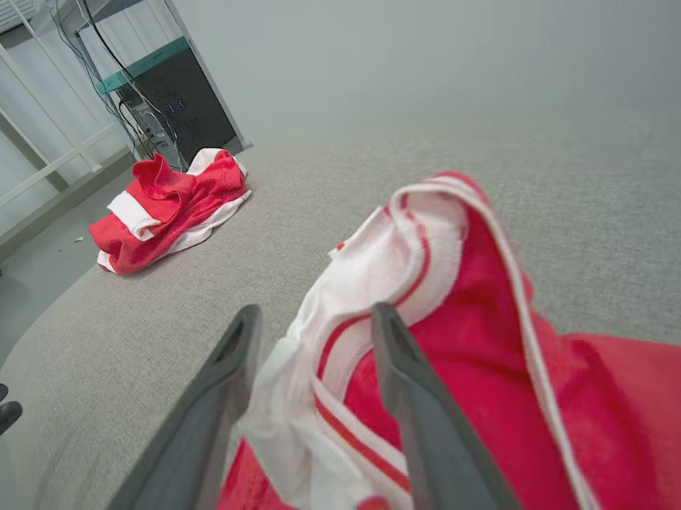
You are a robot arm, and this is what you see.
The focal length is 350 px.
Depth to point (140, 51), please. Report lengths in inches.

83.2 inches.

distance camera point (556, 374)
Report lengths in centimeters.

13.1 centimeters.

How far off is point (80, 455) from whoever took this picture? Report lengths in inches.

7.8 inches.

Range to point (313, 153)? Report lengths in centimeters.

41.6 centimeters.

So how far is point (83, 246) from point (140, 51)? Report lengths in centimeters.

138.0 centimeters.

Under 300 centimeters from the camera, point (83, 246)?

Yes.

